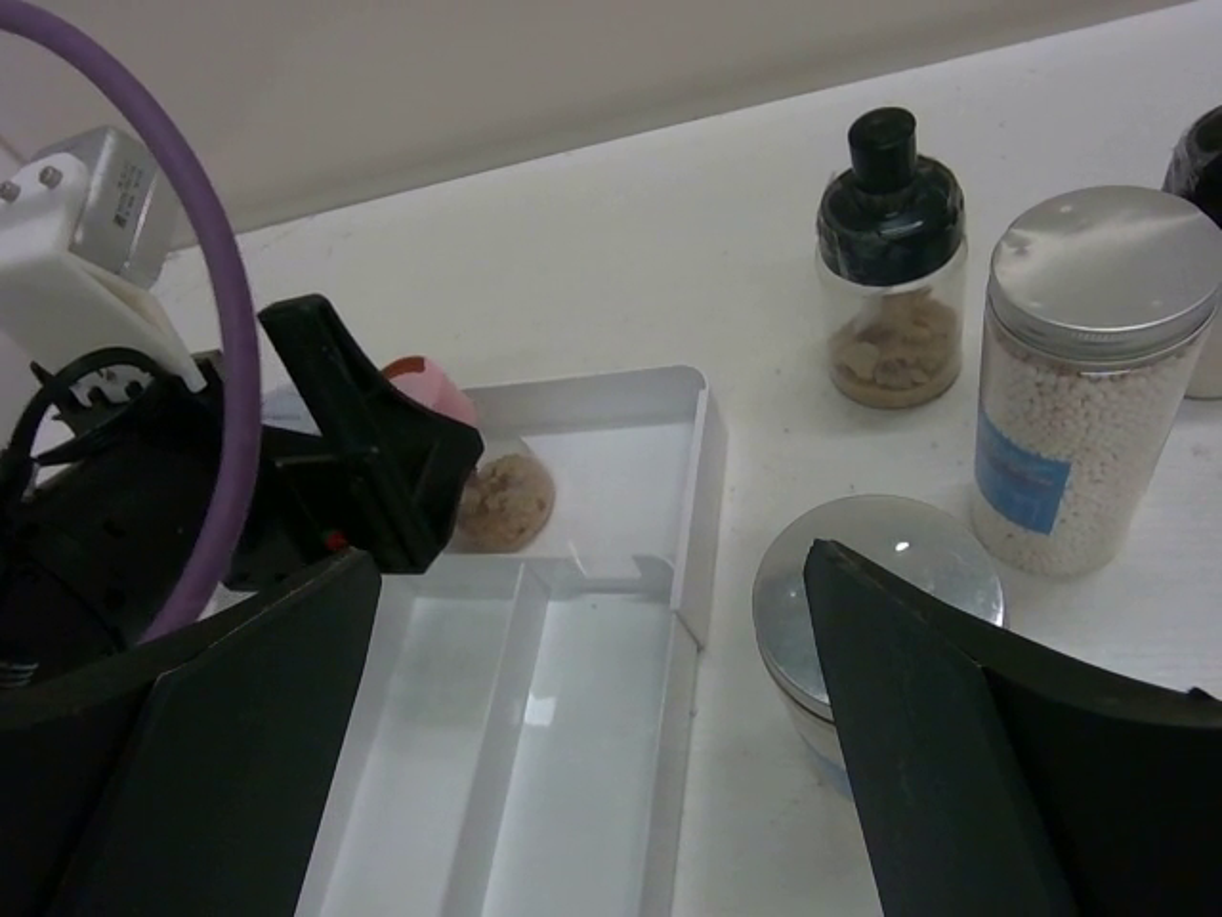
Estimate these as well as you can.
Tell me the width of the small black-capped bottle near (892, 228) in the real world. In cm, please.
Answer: around 6.0 cm
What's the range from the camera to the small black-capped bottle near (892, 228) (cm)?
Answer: around 29.8 cm
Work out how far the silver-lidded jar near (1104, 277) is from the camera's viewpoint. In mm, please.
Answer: around 204 mm
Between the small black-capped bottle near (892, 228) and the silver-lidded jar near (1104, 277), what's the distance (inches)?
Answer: around 4.2 in
